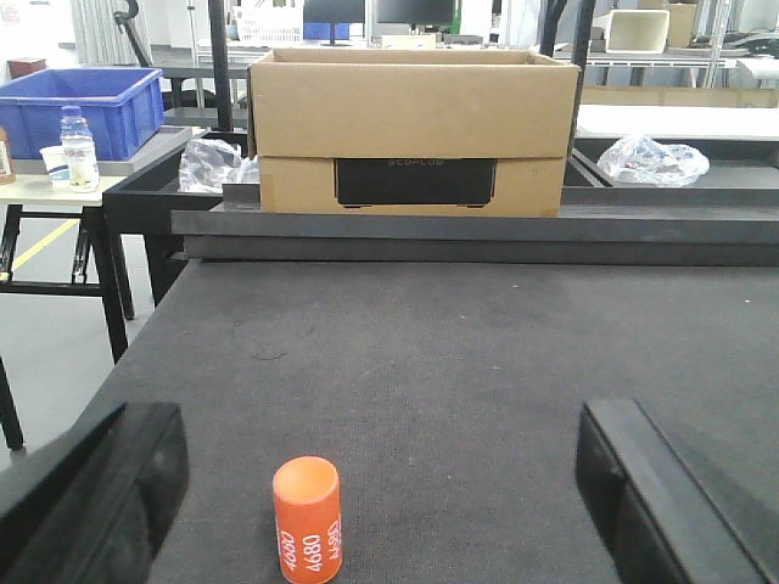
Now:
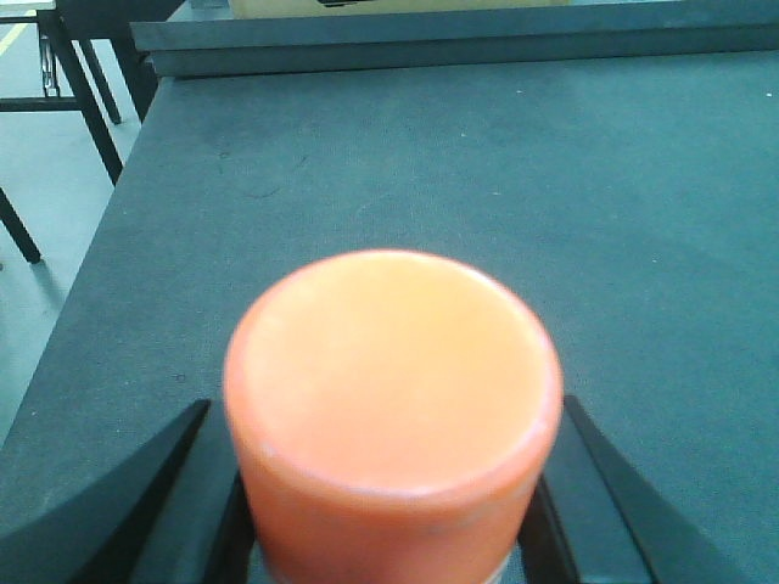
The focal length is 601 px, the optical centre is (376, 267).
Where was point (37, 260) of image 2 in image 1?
[18, 448]
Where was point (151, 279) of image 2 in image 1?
hidden
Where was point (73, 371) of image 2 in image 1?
hidden
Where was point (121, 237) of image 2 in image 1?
[126, 389]
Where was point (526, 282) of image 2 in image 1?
[527, 450]
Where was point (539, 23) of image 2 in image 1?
[531, 231]
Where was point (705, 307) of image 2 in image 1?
hidden
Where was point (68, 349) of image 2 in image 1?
hidden
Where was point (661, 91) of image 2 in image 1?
[646, 293]
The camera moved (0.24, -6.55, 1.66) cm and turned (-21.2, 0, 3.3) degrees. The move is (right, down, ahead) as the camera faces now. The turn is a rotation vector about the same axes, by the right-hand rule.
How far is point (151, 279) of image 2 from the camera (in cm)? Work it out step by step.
In image 1: hidden, so can't triangulate
Depth ≈ 58.5 cm
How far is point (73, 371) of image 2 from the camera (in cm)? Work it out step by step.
In image 1: hidden, so can't triangulate
Depth ≈ 51.2 cm
